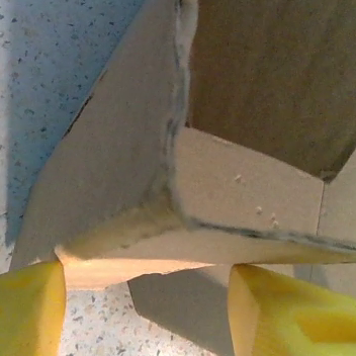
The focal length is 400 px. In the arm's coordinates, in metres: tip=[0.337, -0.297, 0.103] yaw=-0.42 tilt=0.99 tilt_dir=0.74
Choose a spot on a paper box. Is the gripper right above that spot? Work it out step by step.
Paper box: at (273, 71)
Where the gripper would land: (146, 285)
Gap right in the image ~ 0.004 m
Gap up in the image ~ 0.038 m
Image right, in the arm's axes = (cos(yaw), sin(yaw)) = (cos(-0.42), sin(-0.42)) = (0.913, -0.408)
Image up, in the arm's axes = (-sin(yaw), cos(yaw)) = (0.408, 0.913)
Move = gap right * image right + gap up * image up = 0.004 * (0.913, -0.408) + 0.038 * (0.408, 0.913) = (0.019, 0.033) m
New position = tip + move = (0.337, -0.297) + (0.019, 0.033) = (0.356, -0.264) m
Length of the move = sqrt(0.019**2 + 0.033**2) = 0.038 m
Lined up (within 0.02 m)? 0.038 >= 0.02, so no
